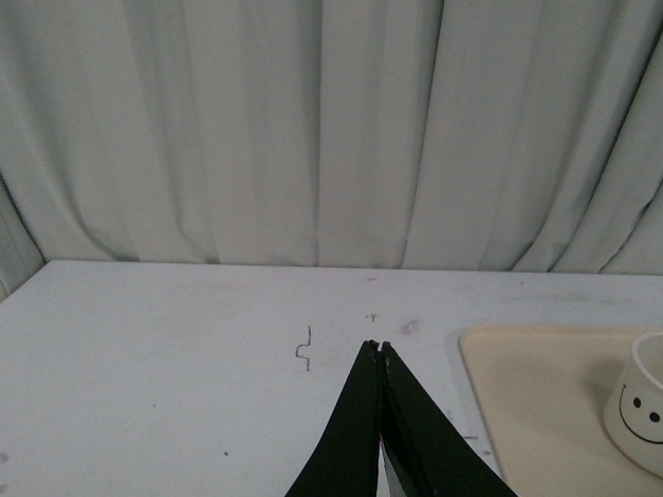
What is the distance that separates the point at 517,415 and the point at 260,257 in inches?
14.74

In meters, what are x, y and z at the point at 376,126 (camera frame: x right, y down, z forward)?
(0.051, -0.138, 0.479)

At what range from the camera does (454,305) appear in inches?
21.25

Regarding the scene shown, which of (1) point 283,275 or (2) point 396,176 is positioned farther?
(1) point 283,275

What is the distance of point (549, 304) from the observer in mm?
549

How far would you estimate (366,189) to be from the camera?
0.528 meters

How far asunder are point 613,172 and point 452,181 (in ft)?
0.633

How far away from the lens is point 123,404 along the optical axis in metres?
0.395

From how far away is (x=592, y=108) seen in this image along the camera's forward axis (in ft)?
1.539

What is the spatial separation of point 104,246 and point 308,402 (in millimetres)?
392

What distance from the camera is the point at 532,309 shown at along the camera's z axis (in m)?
0.537

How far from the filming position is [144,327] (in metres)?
0.494

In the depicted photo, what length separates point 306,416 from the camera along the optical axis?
38.8 cm

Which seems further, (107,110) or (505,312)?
(505,312)

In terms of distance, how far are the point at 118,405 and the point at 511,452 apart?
36.0cm

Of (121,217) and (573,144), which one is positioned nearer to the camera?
(573,144)

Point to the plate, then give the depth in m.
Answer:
[531,409], 0.399 m

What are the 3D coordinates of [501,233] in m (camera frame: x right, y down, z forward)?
(0.231, -0.021, 0.572)
